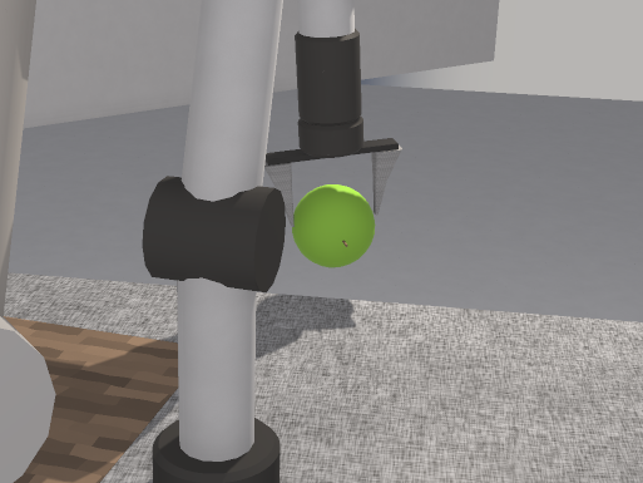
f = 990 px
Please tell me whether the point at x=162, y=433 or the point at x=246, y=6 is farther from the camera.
The point at x=162, y=433.
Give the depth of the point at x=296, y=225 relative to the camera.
~0.899 meters.
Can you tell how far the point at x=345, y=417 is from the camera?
~0.744 meters.
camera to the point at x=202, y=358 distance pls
~0.598 meters.
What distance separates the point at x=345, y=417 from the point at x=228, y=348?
~0.177 meters.
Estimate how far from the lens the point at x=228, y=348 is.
~0.598 meters.
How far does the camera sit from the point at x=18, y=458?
~0.430 meters.
